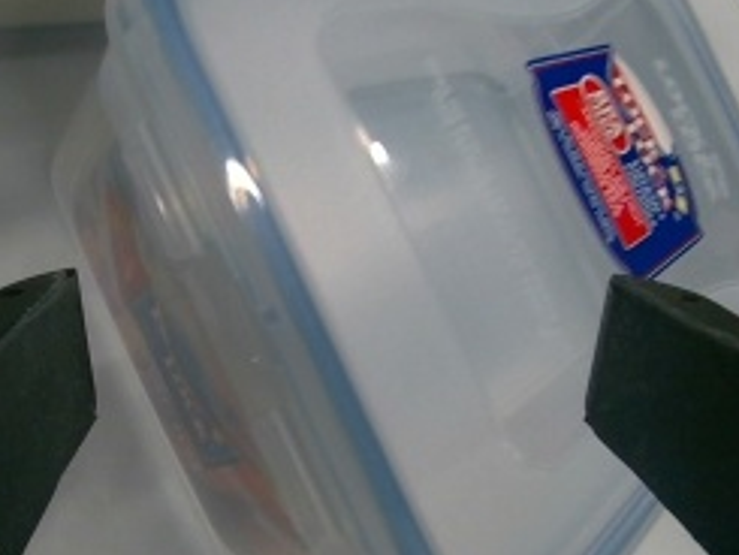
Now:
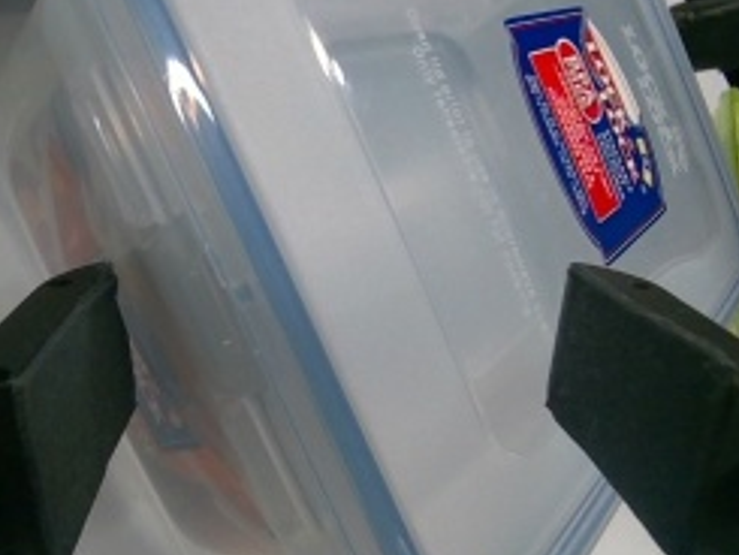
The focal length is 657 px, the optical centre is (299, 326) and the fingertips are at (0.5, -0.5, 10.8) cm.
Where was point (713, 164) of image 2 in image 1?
out of view
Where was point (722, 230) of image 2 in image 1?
out of view
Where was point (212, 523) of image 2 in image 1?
[252, 536]
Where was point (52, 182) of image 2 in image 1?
[110, 222]
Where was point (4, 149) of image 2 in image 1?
[69, 194]
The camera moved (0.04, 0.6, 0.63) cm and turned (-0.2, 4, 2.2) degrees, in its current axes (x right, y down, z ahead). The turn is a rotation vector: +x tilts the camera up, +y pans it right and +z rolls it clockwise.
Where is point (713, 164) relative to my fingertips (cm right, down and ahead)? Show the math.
In image 1: out of view, so can't triangulate
Depth ≈ 19.1 cm
Right of the camera ≈ 12.2 cm
Down from the camera ≈ -4.8 cm
From the fingertips = (right, down, depth) - fingertips = (12.2, -4.8, 19.1) - (0.5, -0.5, 10.8) = (11.7, -4.3, 8.3) cm
Would closing now pinch that exact spot? no
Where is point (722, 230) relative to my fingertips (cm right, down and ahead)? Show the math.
In image 1: out of view, so can't triangulate
Depth ≈ 18.7 cm
Right of the camera ≈ 12.2 cm
Down from the camera ≈ -2.8 cm
From the fingertips = (right, down, depth) - fingertips = (12.2, -2.8, 18.7) - (0.5, -0.5, 10.8) = (11.7, -2.3, 7.9) cm
Would closing now pinch that exact spot? no
